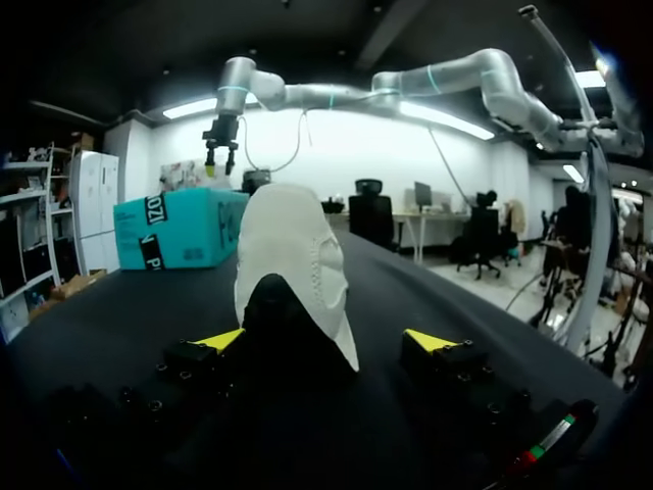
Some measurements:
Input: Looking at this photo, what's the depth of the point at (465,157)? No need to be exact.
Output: Depth: 332 cm.
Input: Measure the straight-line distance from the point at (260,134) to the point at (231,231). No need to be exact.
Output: Straight line: 290 cm.
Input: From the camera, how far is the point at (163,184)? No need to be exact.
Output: About 263 cm from the camera.
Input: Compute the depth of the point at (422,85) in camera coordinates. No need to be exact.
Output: I'd say 45 cm.
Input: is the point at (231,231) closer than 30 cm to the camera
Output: No.
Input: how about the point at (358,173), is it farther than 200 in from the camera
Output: No.
